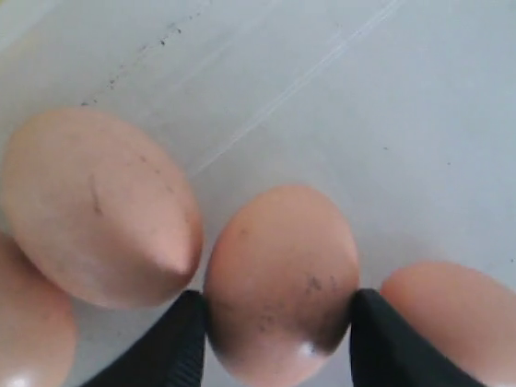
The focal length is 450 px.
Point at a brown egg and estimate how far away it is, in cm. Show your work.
Pixel: (100, 207)
Edges: (20, 128), (180, 289)
Size in pixels = √((180 - 20)² + (289 - 128)²) = 227 px
Actual size ≈ 5.7 cm
Distance = focal length × actual size / size in pixels = 450 × 5.7 / 227 = 11.3 cm
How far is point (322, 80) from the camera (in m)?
0.153
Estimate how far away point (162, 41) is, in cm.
14.5
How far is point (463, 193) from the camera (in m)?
0.162
